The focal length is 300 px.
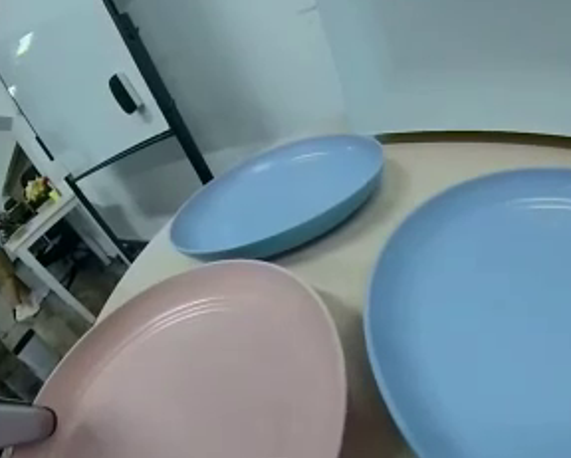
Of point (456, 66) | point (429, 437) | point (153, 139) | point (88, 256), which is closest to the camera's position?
point (429, 437)

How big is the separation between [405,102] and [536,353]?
1.044ft

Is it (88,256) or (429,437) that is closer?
(429,437)

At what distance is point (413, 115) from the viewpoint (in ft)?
1.146

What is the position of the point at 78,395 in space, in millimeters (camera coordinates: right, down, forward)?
(-174, 122, 194)

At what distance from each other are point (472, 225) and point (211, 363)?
20.2 cm

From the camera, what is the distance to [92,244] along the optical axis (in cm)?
256.3

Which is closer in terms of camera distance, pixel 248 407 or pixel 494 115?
pixel 248 407

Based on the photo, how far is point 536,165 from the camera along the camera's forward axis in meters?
0.253

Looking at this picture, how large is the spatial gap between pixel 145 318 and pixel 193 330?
0.056m

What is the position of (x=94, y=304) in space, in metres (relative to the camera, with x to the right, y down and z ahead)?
(-1.535, 0.513, 2.156)

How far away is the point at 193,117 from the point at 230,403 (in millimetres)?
1229

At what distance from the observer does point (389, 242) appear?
18.0 cm

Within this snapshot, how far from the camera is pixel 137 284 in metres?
0.347

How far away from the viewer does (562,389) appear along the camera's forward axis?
8.9 cm

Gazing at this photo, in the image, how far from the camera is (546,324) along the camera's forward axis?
11.8cm

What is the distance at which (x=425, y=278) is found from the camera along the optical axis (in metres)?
0.172

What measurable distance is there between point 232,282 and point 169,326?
0.222ft

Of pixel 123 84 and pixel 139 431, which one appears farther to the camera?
pixel 123 84

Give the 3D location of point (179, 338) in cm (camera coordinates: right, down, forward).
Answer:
(-8.1, 7.7, 20.8)

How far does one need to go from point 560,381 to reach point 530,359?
0.71 inches

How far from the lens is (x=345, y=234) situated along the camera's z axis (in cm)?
26.2

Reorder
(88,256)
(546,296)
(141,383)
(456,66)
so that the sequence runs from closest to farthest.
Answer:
1. (546,296)
2. (141,383)
3. (456,66)
4. (88,256)
